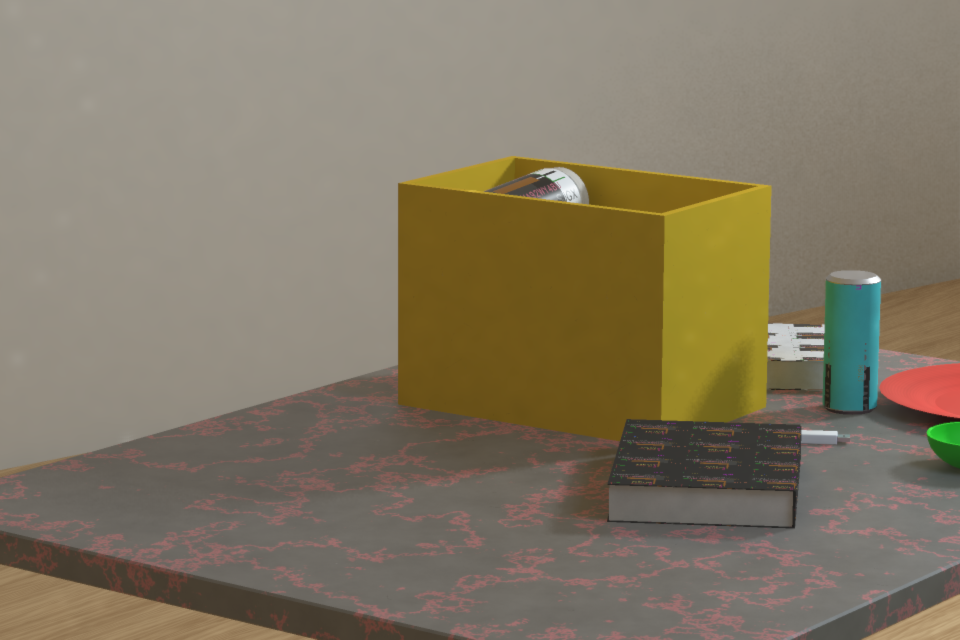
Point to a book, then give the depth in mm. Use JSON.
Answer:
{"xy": [706, 474], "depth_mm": 2972}

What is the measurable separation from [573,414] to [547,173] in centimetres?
26.8

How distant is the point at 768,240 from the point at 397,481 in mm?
486

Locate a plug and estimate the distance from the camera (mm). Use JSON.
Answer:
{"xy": [823, 437], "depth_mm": 3214}

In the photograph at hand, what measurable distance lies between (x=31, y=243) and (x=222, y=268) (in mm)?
398

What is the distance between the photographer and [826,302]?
332.6cm

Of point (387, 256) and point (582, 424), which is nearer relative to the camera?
point (582, 424)

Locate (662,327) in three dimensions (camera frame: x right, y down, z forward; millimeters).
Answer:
(169, 7, 3175)

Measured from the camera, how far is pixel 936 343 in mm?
6494

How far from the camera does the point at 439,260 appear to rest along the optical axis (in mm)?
3304

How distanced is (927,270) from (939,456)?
3947 millimetres

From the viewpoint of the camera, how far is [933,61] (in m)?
6.938

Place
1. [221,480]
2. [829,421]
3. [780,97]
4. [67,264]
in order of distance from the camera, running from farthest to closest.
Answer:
1. [780,97]
2. [67,264]
3. [829,421]
4. [221,480]

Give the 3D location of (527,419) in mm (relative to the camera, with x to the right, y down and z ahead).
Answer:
(45, 95, 3278)

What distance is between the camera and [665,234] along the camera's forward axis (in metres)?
3.158

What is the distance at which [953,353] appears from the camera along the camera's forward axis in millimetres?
6410

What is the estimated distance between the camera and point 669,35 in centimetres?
641.1

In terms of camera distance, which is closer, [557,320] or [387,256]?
[557,320]

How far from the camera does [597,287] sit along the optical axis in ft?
10.523
